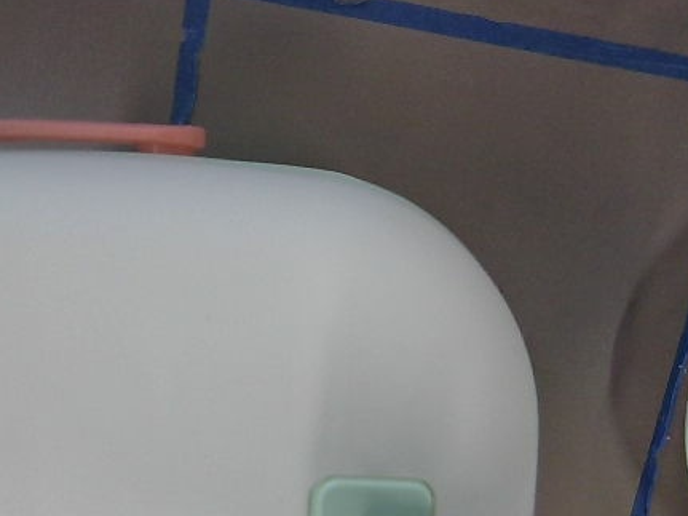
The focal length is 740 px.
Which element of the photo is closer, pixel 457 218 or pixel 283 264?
pixel 283 264

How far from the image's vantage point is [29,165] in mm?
156

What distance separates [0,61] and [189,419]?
0.774 ft

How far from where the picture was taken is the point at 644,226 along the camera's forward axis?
0.327 metres

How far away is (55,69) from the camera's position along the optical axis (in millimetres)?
319

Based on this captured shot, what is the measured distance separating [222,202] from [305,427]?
0.049 m

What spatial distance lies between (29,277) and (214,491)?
5.7cm

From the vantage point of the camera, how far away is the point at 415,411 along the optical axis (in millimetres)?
151

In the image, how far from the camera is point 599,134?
0.321 meters

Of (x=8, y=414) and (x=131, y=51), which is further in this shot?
(x=131, y=51)

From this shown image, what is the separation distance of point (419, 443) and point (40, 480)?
0.256 ft

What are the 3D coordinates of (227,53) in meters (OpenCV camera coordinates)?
(-0.049, -0.086, 0.317)

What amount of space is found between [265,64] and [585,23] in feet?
0.445

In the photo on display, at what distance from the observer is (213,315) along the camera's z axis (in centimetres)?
14.7

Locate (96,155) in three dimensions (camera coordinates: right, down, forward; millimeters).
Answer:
(-54, -22, 163)

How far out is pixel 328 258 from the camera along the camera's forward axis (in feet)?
0.490

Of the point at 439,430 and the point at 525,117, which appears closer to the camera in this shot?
the point at 439,430

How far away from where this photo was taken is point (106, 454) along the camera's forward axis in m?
0.149

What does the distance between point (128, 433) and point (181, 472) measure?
13 mm

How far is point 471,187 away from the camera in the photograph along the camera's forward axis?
32.5 centimetres

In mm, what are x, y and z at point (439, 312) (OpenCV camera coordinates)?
(20, 11, 153)
